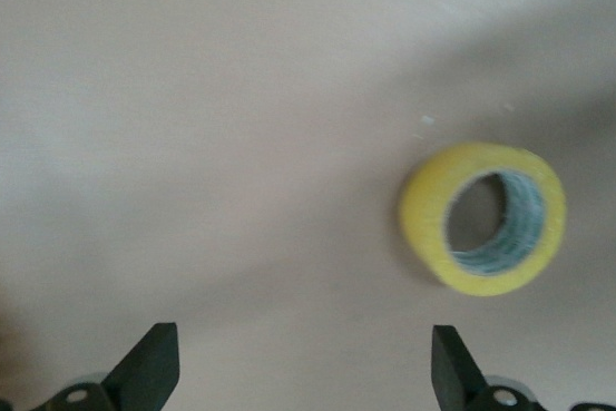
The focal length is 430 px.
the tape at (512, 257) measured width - 117 mm.
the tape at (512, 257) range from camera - 339 mm.
